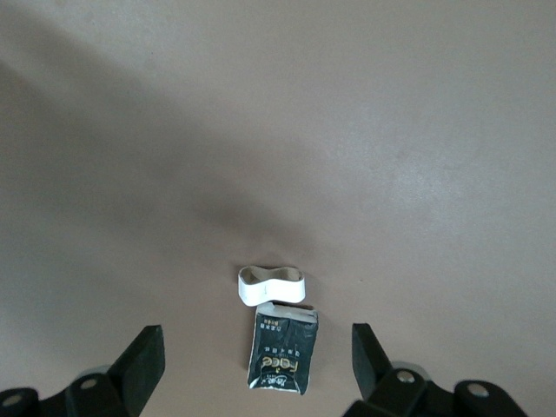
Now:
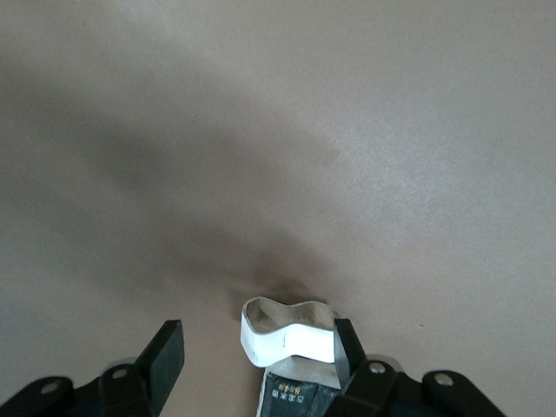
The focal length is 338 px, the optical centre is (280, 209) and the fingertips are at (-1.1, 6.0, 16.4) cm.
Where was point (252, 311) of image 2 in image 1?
[246, 275]
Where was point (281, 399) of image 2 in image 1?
[266, 329]
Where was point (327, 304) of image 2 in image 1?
[296, 268]
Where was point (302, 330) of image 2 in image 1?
[277, 282]
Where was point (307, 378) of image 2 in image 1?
[282, 315]
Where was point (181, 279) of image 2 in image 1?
[197, 256]
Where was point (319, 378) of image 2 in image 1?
[290, 315]
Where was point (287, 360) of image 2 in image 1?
[269, 304]
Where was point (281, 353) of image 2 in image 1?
[265, 298]
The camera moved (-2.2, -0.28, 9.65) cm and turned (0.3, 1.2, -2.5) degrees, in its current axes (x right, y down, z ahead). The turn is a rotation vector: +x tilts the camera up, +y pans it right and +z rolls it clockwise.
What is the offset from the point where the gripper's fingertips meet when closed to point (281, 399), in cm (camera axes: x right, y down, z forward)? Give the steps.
Match in image 1: (266, 329)
Lens distortion: small
With the camera's turn undone = (266, 329) rotated by (-0.3, -1.2, 2.5) degrees = (254, 330)
Shift in y = 330 - 399 = -69 px
Pixels from centre = 330 - 209 = 121 px
Depth = (focal length * move down - pixels from centre * move ahead) / shift = (338 * (-0.28) - 121 * 9.65) / (-69) = (-94.64 - 1167.65) / (-69) = -1262.29 / (-69) = 18.3 cm
Right of the camera = (x - centre x) * depth / focal length = (281 - 280) * 18.3 / 338 = 0.1 cm
Down from the camera = (y - centre y) * depth / focal length = (399 - 209) * 18.3 / 338 = 10.3 cm
From the fingertips = (right, down, depth) - fingertips = (0.1, 10.3, 18.3) - (-1.1, 6.0, 16.4) = (1.2, 4.3, 1.9) cm
Is that point where the fingertips would close? no
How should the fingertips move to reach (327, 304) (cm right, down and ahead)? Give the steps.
Match in image 1: (296, 268)
Lens distortion: small
With the camera's turn undone = (296, 268) rotated by (-0.3, -1.2, 2.5) degrees = (286, 270)
Shift in x = 286 - 327 = -41 px
Pixels from centre = 286 - 280 = 6 px
Depth = (focal length * move right - pixels from centre * move ahead) / shift = (338 * (-2.2) - 6 * 9.65) / (-41) = (-743.6 - 57.9) / (-41) = -801.5 / (-41) = 19.5 cm
Right of the camera = (x - centre x) * depth / focal length = (327 - 280) * 19.5 / 338 = 2.7 cm
Down from the camera = (y - centre y) * depth / focal length = (304 - 209) * 19.5 / 338 = 5.5 cm
From the fingertips = (right, down, depth) - fingertips = (2.7, 5.5, 19.5) - (-1.1, 6.0, 16.4) = (3.8, -0.5, 3.1) cm
Is that point where the fingertips would close? no
